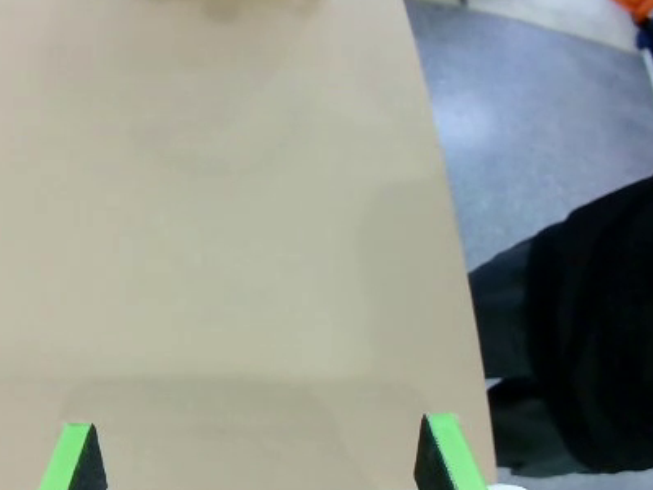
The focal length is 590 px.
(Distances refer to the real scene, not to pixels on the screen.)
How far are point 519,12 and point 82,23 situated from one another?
2239mm

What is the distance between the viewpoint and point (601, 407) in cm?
63.8

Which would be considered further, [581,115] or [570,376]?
[581,115]

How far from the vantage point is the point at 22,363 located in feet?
1.511

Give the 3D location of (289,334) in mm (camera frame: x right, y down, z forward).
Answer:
(-33, 81, 540)

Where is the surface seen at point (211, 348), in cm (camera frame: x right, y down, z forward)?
(-10.1, 9.2, 51.4)

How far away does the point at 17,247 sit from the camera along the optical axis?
1.645 ft

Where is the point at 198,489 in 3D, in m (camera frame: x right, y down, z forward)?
(-0.103, 0.203, 0.459)

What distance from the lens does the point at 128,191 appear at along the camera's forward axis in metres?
0.555

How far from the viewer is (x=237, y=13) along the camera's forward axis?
694 millimetres

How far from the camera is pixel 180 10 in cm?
67.4

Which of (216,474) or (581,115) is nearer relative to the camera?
(216,474)

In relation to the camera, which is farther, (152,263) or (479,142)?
(479,142)

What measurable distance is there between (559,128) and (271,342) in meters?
1.946

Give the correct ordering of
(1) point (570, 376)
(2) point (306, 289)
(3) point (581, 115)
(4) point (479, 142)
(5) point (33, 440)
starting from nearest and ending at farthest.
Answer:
(5) point (33, 440) → (2) point (306, 289) → (1) point (570, 376) → (4) point (479, 142) → (3) point (581, 115)

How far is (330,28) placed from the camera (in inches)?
28.45

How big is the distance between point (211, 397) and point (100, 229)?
189 millimetres

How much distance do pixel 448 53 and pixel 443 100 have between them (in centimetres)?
25.0

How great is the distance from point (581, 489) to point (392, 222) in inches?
53.76

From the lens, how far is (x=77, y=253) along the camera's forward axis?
51.5 centimetres

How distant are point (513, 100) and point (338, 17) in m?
1.564

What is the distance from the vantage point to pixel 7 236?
503 mm

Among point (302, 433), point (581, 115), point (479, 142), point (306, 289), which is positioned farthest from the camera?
point (581, 115)
